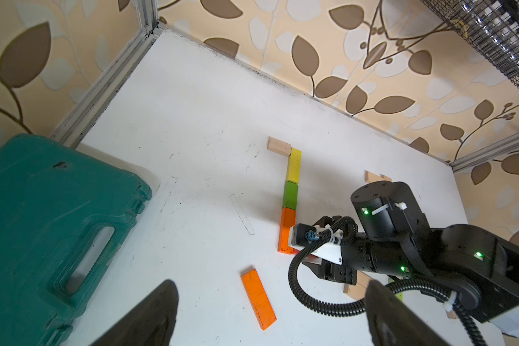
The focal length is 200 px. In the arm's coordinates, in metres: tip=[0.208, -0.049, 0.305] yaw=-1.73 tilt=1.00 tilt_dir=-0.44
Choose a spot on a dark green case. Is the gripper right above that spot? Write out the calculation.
Dark green case: pixel (49, 231)
Going straight down, the gripper lands at: (203, 289)
Offset right in the picture ≈ -0.203 m
Offset up in the picture ≈ 0.063 m
Picture right, in the arm's axes = (cos(yaw), sin(yaw)) = (cos(-1.73), sin(-1.73)) = (-0.159, -0.987)
Picture up, in the arm's axes = (-sin(yaw), cos(yaw)) = (0.987, -0.159)
Move = offset right × picture right + offset up × picture up = -0.203 × (-0.159, -0.987) + 0.063 × (0.987, -0.159) = (0.094, 0.190) m
Target = tip + move = (0.208, -0.049) + (0.094, 0.190) = (0.302, 0.141) m
Length of the move = √(0.094² + 0.190²) = 0.212 m
Lined up (within 0.02 m)? 0.212 ≥ 0.02, so no
